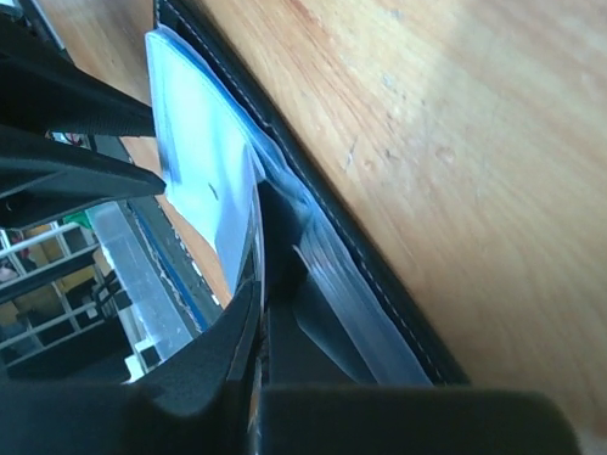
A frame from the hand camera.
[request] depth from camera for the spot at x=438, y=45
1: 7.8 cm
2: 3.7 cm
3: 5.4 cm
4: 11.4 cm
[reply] 1
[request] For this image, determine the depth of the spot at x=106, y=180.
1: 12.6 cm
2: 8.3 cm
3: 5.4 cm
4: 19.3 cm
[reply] 4
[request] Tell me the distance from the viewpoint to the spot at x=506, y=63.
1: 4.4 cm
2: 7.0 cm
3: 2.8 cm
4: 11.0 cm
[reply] 2
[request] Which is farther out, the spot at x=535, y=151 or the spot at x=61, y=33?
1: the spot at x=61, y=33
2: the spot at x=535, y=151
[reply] 1
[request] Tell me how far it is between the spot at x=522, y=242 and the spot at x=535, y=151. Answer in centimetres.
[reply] 1.5 cm
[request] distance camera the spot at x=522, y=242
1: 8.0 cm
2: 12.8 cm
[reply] 1
